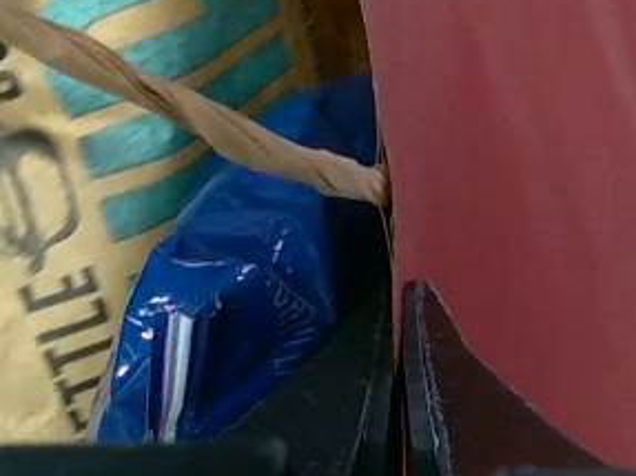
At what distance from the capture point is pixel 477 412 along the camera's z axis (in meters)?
0.087

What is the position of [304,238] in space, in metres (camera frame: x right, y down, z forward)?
(-0.002, 0.000, 0.148)

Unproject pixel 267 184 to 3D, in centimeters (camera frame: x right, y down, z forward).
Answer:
(-0.8, -0.9, 15.1)

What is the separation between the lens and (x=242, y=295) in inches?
5.72

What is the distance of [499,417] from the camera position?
86mm

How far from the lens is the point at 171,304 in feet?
0.474

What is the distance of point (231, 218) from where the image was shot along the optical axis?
15.0cm

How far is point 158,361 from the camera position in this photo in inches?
5.62

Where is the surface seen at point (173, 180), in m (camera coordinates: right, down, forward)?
(-0.026, -0.011, 0.166)

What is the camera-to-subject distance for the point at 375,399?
0.305 ft

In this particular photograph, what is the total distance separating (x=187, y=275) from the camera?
0.479 feet

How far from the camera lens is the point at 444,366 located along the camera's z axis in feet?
0.334
